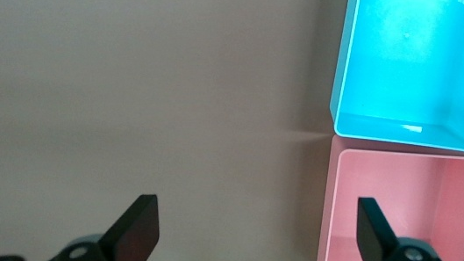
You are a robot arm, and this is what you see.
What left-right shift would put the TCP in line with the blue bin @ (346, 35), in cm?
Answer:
11.0 centimetres right
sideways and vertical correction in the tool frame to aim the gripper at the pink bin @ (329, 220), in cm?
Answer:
9.1 centimetres right, then 21.6 centimetres down
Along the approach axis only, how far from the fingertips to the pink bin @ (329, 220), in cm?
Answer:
37.3 centimetres
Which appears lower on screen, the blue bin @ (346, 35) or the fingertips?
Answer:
the fingertips
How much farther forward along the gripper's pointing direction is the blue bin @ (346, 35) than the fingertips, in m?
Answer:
0.357 metres
